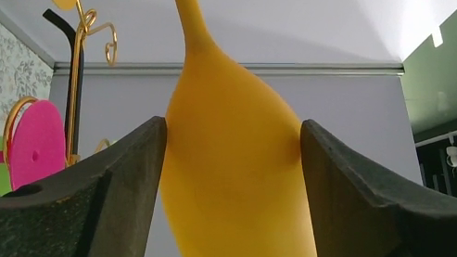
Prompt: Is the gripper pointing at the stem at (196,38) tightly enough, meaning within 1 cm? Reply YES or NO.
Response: NO

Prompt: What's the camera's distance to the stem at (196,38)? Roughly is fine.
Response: approximately 15 cm

